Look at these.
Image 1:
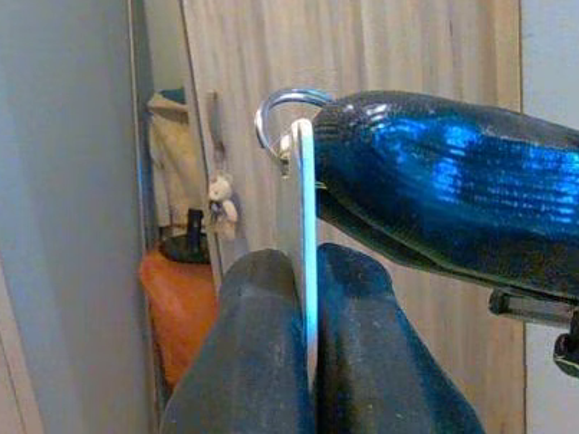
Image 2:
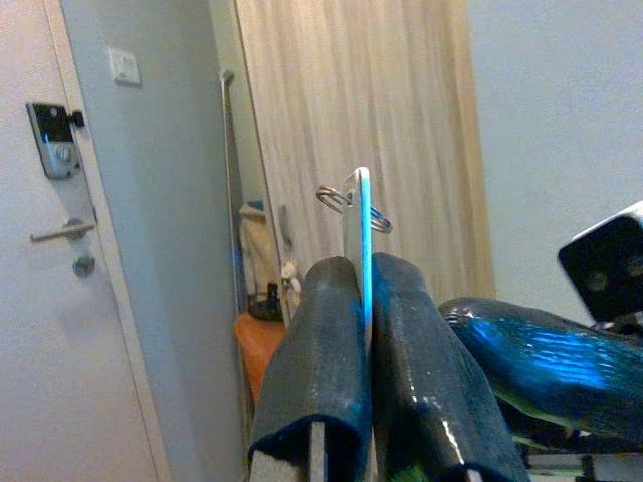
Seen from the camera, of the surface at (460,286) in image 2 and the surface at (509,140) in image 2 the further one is the surface at (460,286) in image 2.
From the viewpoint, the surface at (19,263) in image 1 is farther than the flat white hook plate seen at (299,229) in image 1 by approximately 0.872 m.
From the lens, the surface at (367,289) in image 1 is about 0.084 m away.
